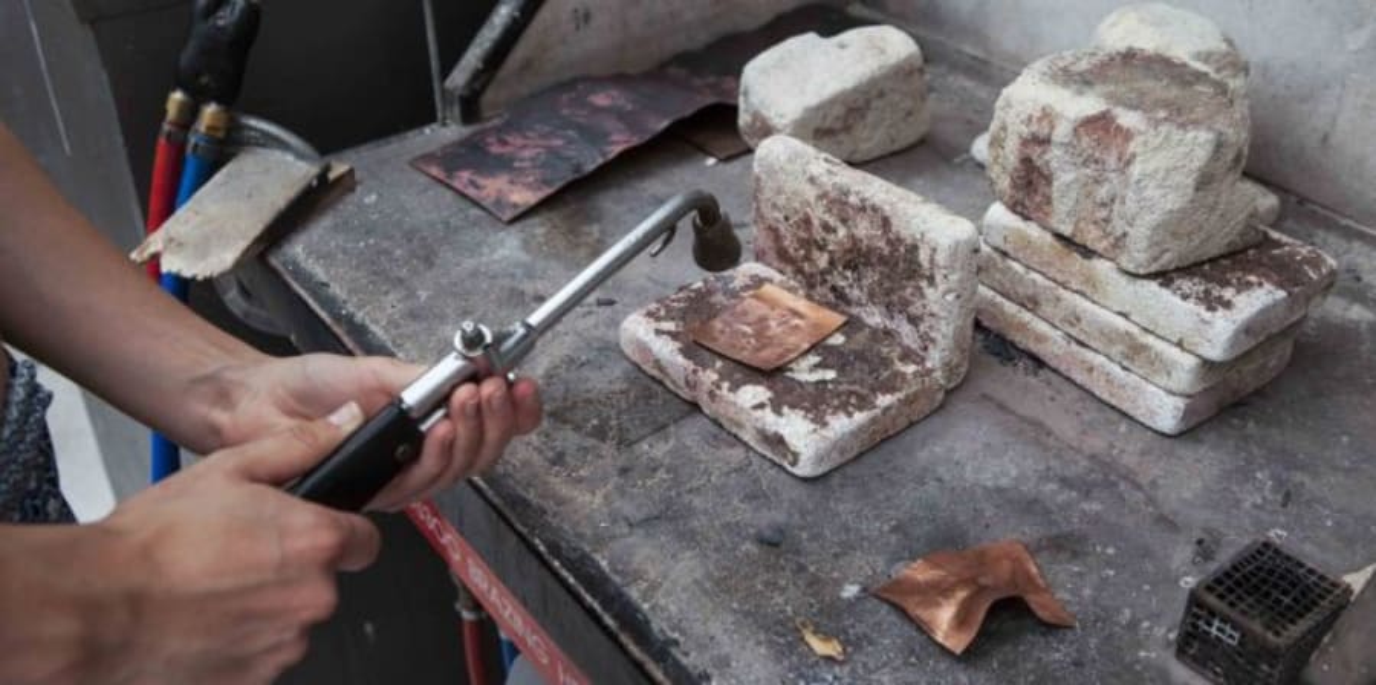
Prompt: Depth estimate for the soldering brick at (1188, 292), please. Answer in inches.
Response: 42.4 inches

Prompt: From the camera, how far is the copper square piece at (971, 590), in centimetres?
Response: 96.1 centimetres

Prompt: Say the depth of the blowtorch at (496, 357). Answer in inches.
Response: 38.8 inches

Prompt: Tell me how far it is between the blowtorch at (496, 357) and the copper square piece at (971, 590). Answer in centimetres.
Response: 27.5 centimetres

